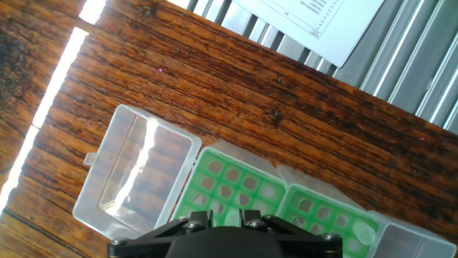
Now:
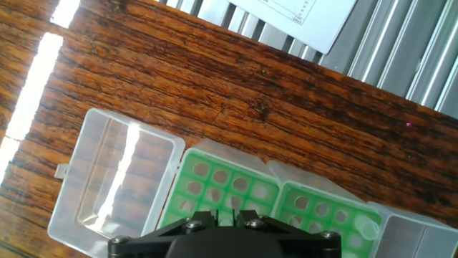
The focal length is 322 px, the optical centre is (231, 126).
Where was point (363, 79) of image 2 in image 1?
[374, 94]
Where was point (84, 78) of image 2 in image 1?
[114, 76]
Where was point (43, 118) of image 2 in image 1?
[73, 110]
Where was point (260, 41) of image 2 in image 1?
[278, 51]
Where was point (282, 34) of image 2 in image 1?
[299, 45]
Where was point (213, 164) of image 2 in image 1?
[226, 163]
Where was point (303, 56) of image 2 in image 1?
[318, 68]
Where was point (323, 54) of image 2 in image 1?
[337, 67]
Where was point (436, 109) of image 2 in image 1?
[444, 127]
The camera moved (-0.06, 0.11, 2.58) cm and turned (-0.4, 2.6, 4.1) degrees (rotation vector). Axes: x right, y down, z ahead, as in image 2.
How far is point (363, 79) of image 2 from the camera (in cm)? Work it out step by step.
In image 1: (374, 94)
Lens distortion: small
Corrected for the turn = (374, 94) rotated by (0.4, -2.6, -4.1) degrees = (354, 83)
Parallax in x = 354 - 363 = -9 px, too small to triangulate
Estimated depth ≈ 39.8 cm
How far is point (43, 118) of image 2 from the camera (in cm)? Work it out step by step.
In image 1: (73, 110)
Lens distortion: small
Corrected for the turn = (73, 110) rotated by (0.4, -2.6, -4.1) degrees = (54, 119)
Parallax in x = 54 - 43 = 11 px
Pixels from centre = 54 - 231 = -177 px
Depth = (focal length × move right - pixels from centre × move ahead) / parallax = (322 × (-0.06) - (-177) × 2.58) / 11 = (-19.32 - (-456.66)) / 11 = 437.34 / 11 = 39.8 cm
